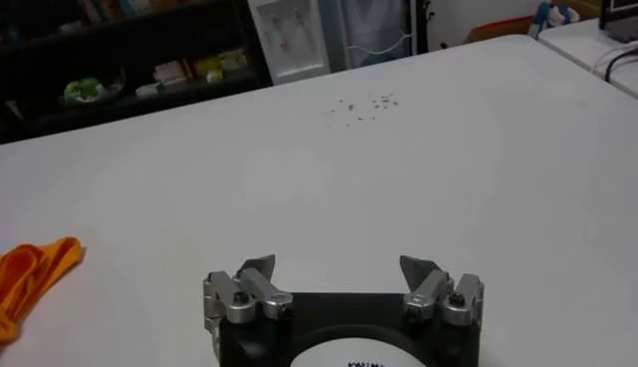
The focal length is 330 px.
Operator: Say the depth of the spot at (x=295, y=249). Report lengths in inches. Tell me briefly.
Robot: Maybe 13.0 inches.
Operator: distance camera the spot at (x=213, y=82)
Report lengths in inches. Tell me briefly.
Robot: Close to 68.2 inches.
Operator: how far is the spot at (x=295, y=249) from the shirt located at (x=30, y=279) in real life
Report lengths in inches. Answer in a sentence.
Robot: I get 11.5 inches.
